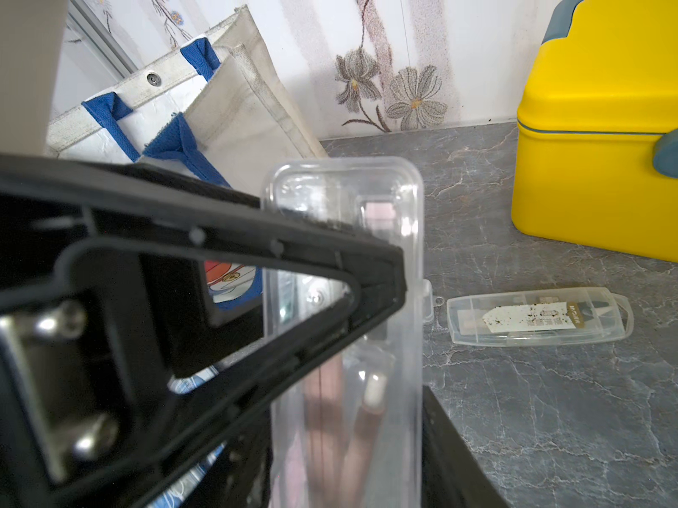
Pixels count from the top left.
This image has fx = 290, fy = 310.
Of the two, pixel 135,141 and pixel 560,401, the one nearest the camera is pixel 560,401.
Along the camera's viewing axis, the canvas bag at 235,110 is 0.227 metres out.
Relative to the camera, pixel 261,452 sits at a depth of 0.080 metres.
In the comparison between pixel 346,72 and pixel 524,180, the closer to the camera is pixel 524,180.
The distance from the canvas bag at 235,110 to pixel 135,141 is 0.223 metres.
